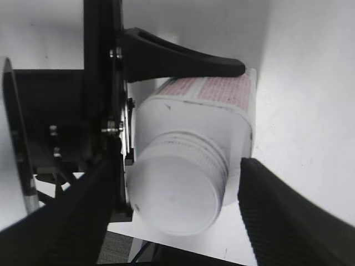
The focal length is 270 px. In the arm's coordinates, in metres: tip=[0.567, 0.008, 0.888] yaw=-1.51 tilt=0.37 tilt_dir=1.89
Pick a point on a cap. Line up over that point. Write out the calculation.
Cap: at (180, 192)
Spot straight below the gripper: (176, 180)
Offset right in the picture ≈ 0.008 m
Offset up in the picture ≈ 0.011 m (as if seen from straight overhead; perspective puts the point's pixel below the landing spot)
Picture right, in the arm's axes = (cos(yaw), sin(yaw)) = (cos(-1.51), sin(-1.51)) = (0.061, -0.998)
Picture up, in the arm's axes = (-sin(yaw), cos(yaw)) = (0.998, 0.061)
Move = offset right × picture right + offset up × picture up = 0.008 × (0.061, -0.998) + 0.011 × (0.998, 0.061) = (0.011, -0.007) m
New position = tip + move = (0.567, 0.008) + (0.011, -0.007) = (0.578, 0.001) m
Length of the move = √(0.011² + (-0.007)²) = 0.013 m
Lined up already (within 0.02 m)? 0.013 < 0.02, so yes
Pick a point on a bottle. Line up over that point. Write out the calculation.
Bottle: at (222, 105)
Spot straight below the gripper: (176, 180)
Offset right in the picture ≈ 0.014 m
Offset up in the picture ≈ 0.031 m
Picture right, in the arm's axes = (cos(yaw), sin(yaw)) = (cos(-1.51), sin(-1.51)) = (0.061, -0.998)
Picture up, in the arm's axes = (-sin(yaw), cos(yaw)) = (0.998, 0.061)
Move = offset right × picture right + offset up × picture up = 0.014 × (0.061, -0.998) + 0.031 × (0.998, 0.061) = (0.032, -0.012) m
New position = tip + move = (0.567, 0.008) + (0.032, -0.012) = (0.599, -0.004) m
Length of the move = √(0.032² + (-0.012)²) = 0.034 m
Lined up already (within 0.02 m)? 0.034 ≥ 0.02, so no
